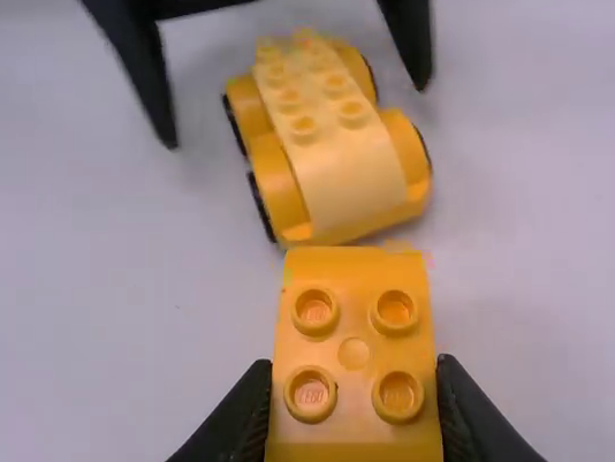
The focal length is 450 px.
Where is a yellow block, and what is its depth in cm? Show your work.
Location: (354, 421)
Edge pixels: (273, 368), (433, 368)
Size in pixels = 433 - 273 = 160 px
Physical size: about 3.1 cm
Distance from the camera = focal length * physical size / size in pixels = 450 * 3.1 / 160 = 8.7 cm
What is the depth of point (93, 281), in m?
0.166
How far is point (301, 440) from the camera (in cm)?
8.2
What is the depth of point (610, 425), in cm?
12.1
